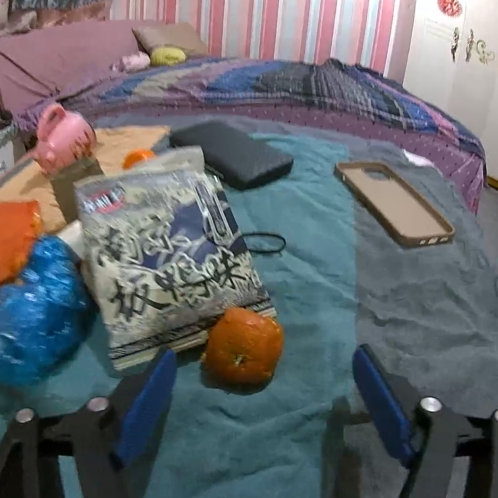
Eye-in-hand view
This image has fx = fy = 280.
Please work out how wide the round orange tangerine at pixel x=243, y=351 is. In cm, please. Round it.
4 cm
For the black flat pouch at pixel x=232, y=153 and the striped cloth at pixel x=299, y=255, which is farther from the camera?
the black flat pouch
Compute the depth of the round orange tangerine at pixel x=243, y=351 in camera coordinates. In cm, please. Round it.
13 cm
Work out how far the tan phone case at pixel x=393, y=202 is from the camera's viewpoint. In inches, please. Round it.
10 in
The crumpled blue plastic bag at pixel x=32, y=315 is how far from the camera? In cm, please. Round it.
10 cm
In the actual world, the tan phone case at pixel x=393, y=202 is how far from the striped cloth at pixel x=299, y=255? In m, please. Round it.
0.13 m
